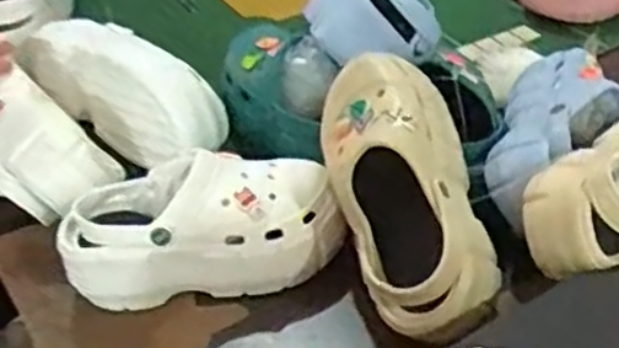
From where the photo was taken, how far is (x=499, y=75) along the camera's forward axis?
3.216ft

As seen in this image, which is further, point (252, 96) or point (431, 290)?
point (252, 96)

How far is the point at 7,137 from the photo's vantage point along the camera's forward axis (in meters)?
0.840

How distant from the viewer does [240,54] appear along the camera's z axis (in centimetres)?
97.6

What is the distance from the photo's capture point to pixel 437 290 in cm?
64.1

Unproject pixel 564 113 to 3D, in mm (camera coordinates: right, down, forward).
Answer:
(233, -57, 753)

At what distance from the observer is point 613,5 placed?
3.747 ft

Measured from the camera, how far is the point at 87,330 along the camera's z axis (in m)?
0.762

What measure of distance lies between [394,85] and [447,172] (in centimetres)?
9.2

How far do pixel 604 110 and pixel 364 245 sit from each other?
283mm

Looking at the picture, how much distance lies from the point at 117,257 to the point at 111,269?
14 mm

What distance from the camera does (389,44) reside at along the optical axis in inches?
35.74

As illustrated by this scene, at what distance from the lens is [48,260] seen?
31.86 inches

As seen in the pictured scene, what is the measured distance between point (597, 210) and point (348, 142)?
0.740 feet

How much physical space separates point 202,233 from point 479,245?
0.239 meters

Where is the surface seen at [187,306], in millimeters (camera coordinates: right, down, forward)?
(-105, 119, 777)

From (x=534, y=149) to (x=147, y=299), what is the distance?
366mm

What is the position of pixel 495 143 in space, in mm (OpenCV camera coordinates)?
(178, -30, 794)

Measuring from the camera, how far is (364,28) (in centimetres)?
89.0
